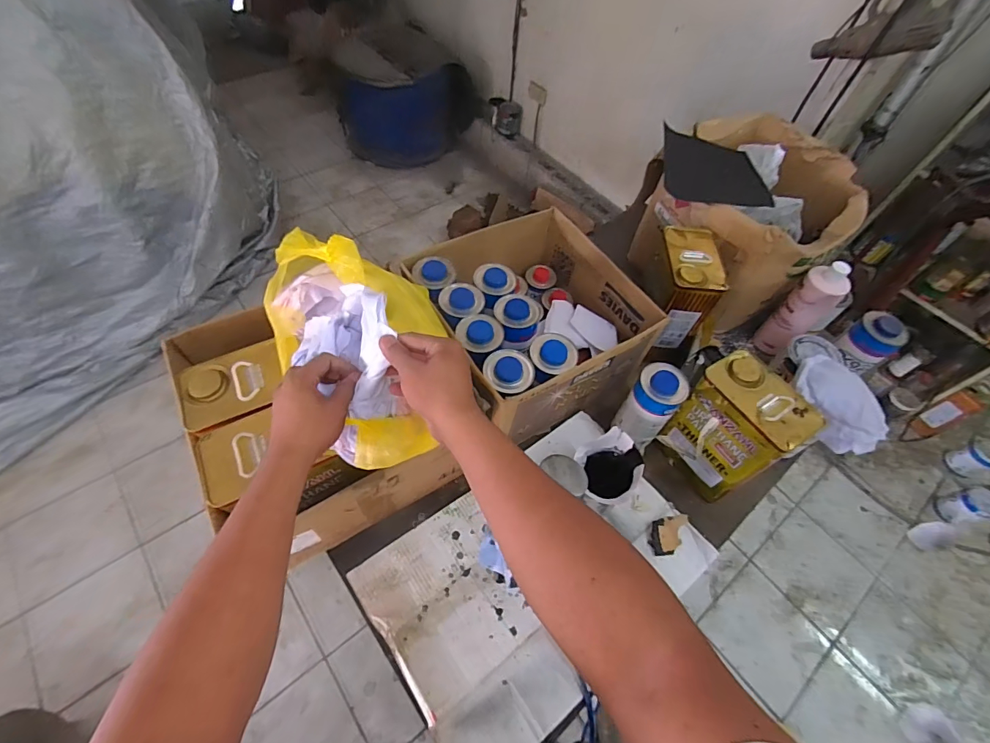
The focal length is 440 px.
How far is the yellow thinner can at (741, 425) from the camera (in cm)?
77.9
